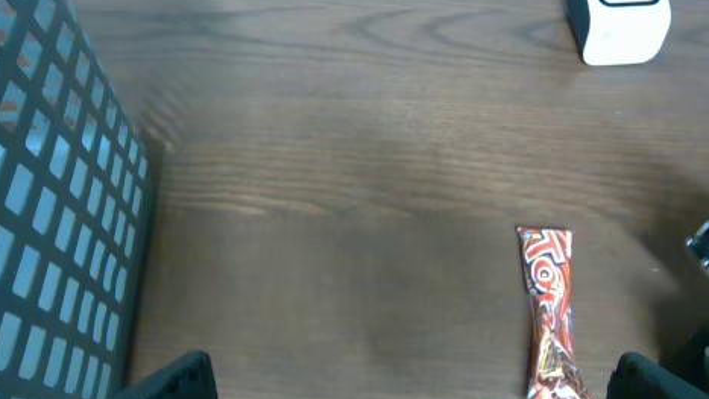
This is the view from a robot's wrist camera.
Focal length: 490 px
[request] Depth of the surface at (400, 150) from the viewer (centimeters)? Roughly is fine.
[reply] 50
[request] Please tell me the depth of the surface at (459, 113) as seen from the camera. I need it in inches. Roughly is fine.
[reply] 20
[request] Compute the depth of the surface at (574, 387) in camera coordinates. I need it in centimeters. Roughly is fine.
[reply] 34
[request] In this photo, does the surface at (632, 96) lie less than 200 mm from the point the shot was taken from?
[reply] No.
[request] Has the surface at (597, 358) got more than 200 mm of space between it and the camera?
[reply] Yes.
